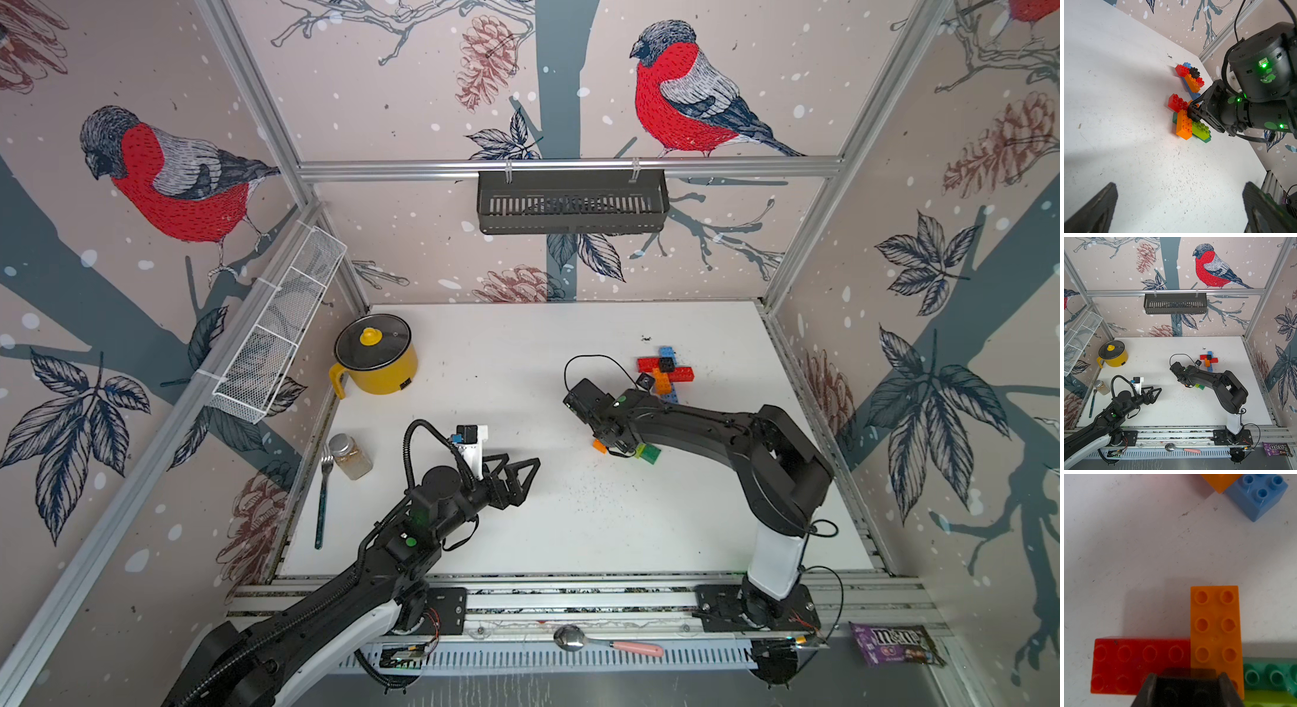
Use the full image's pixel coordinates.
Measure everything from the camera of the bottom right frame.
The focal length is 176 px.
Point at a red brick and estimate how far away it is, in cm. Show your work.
Pixel: (1128, 663)
Edges: (1093, 665), (1190, 667)
Size in pixels = √((1190 - 1093)² + (667 - 665)²) = 97 px
Physical size ≈ 5.7 cm
Depth = focal length · physical size / size in pixels = 176 · 5.7 / 97 = 10.3 cm
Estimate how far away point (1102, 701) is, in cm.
13.4
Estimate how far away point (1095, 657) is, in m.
0.103
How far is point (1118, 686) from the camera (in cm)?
10.0
